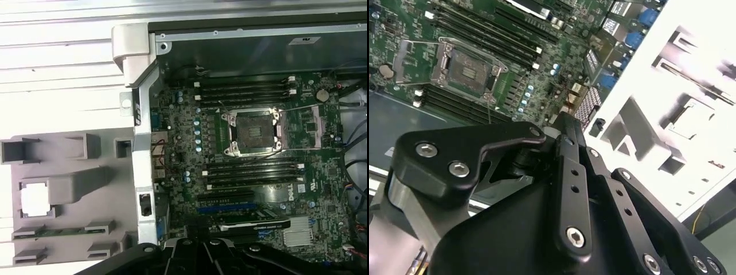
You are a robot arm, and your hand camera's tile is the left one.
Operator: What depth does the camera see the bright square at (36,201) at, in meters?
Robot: 0.347 m
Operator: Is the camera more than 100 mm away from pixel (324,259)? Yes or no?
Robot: yes
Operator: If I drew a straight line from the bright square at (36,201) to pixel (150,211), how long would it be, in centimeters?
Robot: 24.5 cm
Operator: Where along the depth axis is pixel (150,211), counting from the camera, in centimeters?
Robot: 20.5 cm
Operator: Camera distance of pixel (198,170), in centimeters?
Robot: 35.6 cm
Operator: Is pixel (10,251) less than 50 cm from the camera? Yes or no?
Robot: yes
